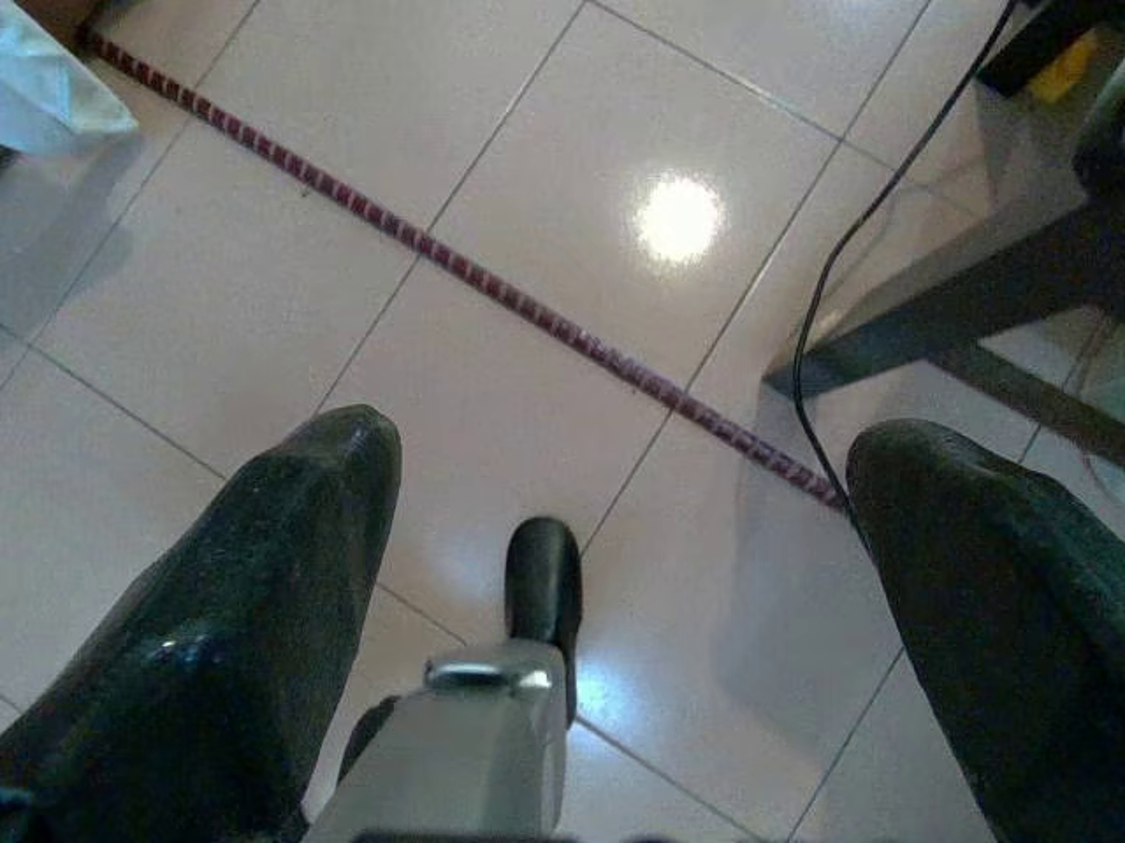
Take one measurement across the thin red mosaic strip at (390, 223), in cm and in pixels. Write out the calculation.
True size ≈ 90.2 cm
Endpoints: (83, 33), (837, 499)
Size in the image = √((837 − 83)² + (499 − 33)²) = 886 px
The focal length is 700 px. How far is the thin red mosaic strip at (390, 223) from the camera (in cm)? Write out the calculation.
Depth = focal length × true size / size in the image = 700 × 90.2 / 886 = 71.3 cm
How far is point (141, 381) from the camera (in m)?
0.701
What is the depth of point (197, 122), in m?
0.720
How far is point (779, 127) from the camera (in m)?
0.686
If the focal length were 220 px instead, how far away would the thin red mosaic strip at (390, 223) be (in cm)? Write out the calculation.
Depth = focal length × true size / size in the image = 220 × 90.2 / 886 = 22.4 cm
